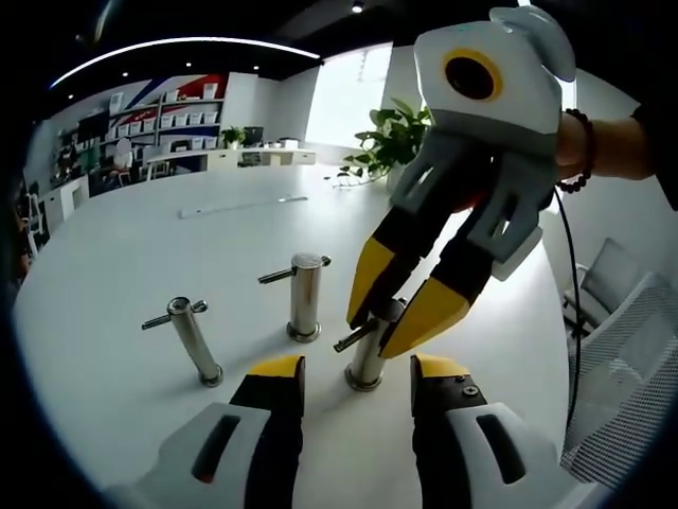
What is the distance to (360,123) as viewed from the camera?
3.05m

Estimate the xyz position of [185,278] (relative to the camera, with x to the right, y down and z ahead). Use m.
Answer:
(-0.174, 0.021, 0.187)

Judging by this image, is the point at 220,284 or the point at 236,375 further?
the point at 220,284

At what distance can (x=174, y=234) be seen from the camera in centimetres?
25.9

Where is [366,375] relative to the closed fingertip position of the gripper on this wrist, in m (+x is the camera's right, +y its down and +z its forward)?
(0.005, 0.013, 0.009)

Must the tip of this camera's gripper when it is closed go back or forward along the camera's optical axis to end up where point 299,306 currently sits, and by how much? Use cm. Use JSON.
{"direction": "forward", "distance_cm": 2.9}

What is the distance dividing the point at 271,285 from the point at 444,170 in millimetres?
179

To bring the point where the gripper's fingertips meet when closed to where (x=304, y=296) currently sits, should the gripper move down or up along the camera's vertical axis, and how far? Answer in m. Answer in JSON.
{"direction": "up", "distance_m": 0.034}

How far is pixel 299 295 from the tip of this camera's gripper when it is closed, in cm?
5.7

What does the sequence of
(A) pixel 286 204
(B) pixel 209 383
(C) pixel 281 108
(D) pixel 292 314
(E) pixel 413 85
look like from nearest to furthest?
(B) pixel 209 383 < (D) pixel 292 314 < (A) pixel 286 204 < (E) pixel 413 85 < (C) pixel 281 108

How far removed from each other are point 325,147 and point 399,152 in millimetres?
3492

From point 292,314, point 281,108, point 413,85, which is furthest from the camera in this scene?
point 281,108

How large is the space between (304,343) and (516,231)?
15.3cm

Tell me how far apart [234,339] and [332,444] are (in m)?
0.10

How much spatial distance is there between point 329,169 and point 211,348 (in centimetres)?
108.9

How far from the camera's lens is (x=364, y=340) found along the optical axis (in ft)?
0.37

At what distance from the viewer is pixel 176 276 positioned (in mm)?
185

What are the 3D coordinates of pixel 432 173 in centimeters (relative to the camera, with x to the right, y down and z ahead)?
(4.4, -4.6, 11.1)

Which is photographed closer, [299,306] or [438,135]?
[438,135]

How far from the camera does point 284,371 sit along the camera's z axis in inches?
3.30

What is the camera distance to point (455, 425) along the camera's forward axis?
5.0cm

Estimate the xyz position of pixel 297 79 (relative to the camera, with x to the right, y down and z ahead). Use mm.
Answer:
(-1283, -4153, 3859)

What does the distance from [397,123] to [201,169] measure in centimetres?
283.2

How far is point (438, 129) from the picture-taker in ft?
0.37

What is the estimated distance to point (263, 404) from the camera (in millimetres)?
62

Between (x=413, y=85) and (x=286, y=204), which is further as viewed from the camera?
(x=413, y=85)

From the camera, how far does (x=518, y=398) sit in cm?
12.0
